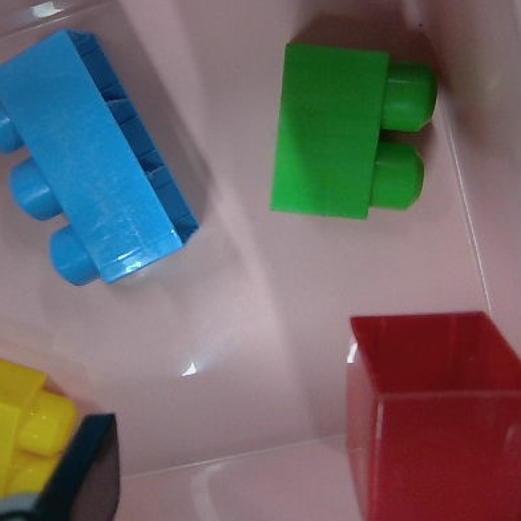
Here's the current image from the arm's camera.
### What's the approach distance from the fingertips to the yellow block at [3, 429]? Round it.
Still 11 centimetres.

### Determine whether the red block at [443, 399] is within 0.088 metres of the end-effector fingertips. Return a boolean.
true

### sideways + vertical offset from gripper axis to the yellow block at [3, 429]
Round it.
It's 13 centimetres to the left and 5 centimetres down.

